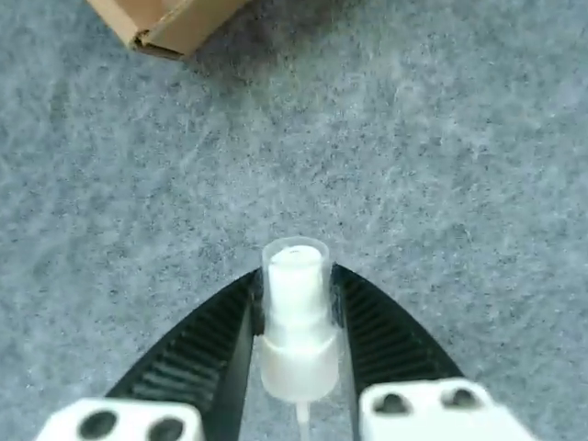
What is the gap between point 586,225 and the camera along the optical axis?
15.7 cm

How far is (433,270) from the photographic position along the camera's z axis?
0.165 meters

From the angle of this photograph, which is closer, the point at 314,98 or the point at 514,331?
the point at 314,98

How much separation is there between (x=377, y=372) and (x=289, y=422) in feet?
0.396

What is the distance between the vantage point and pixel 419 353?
3.60 inches

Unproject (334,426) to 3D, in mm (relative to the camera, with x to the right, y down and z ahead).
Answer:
(18, 93, 188)

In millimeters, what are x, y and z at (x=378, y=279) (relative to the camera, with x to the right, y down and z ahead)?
(34, 24, 168)

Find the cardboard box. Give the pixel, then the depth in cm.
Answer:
(166, 22), 10.7 cm

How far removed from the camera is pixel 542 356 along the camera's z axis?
0.568 feet

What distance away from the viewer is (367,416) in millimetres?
73

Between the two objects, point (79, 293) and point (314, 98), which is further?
point (79, 293)

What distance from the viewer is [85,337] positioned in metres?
0.185

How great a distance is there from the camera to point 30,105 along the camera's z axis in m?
0.156

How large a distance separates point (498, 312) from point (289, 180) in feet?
0.328

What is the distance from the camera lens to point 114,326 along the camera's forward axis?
18.2cm

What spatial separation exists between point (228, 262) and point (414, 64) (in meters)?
0.102

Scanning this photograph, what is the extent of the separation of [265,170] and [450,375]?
3.89 inches

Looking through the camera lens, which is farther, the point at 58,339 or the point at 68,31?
the point at 58,339
